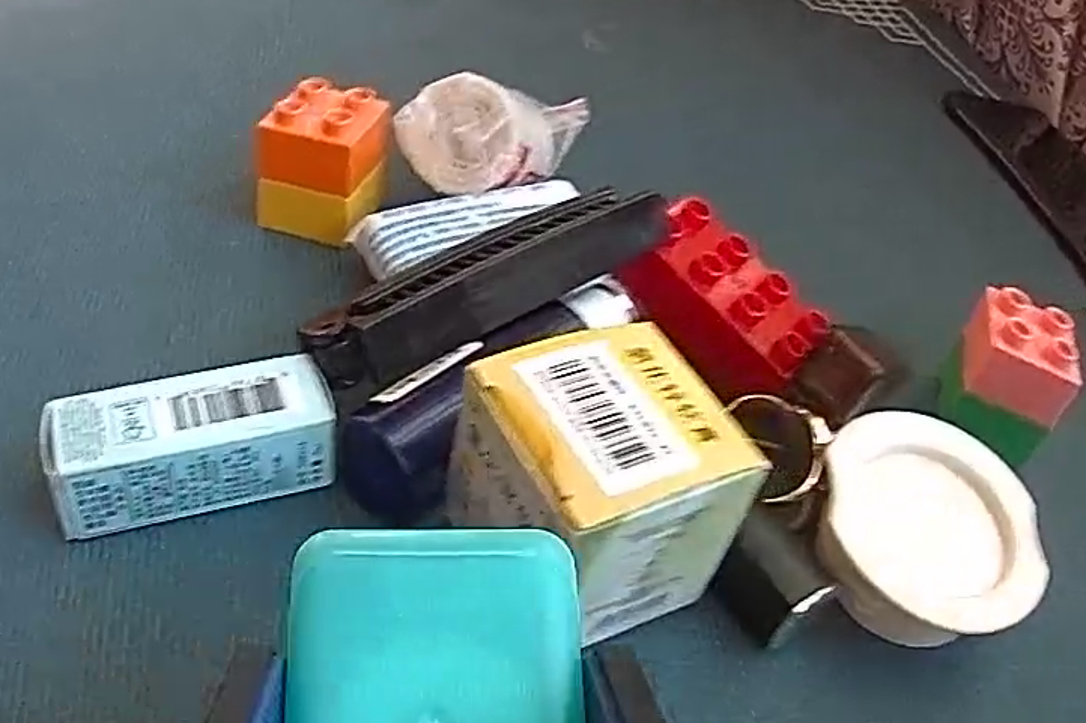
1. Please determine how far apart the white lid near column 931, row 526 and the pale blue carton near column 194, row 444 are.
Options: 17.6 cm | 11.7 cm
17.6 cm
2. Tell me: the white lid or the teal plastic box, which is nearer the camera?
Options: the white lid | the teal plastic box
the teal plastic box
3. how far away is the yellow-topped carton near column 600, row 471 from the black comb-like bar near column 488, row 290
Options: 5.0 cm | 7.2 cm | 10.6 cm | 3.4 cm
7.2 cm
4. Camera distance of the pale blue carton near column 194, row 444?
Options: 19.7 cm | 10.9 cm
19.7 cm
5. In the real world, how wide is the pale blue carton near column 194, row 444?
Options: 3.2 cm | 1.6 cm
3.2 cm
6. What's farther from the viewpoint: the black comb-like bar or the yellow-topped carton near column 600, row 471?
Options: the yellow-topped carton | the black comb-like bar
the black comb-like bar
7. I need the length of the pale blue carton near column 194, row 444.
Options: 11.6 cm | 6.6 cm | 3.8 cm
6.6 cm
